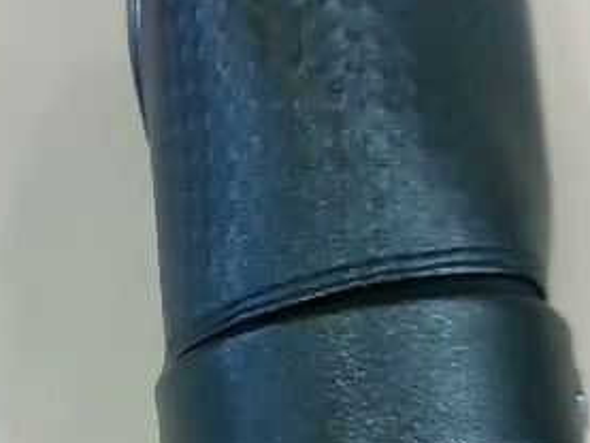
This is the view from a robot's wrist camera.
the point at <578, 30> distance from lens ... 24.8 centimeters.
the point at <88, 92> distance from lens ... 29.4 centimeters.
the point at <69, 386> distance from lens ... 32.9 centimeters.
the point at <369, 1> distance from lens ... 10.9 centimeters.
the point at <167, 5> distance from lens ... 11.9 centimeters.
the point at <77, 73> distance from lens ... 29.2 centimeters.
